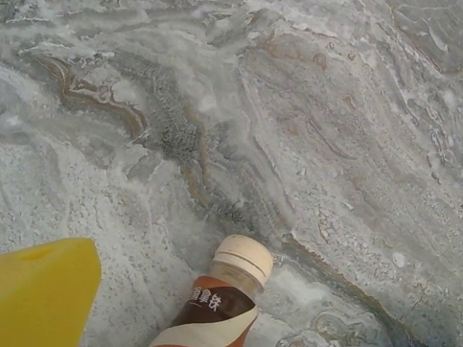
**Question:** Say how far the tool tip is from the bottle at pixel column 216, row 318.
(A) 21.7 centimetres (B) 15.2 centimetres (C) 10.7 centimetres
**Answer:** C

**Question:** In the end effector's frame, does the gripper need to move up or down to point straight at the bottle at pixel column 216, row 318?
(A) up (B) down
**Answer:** B

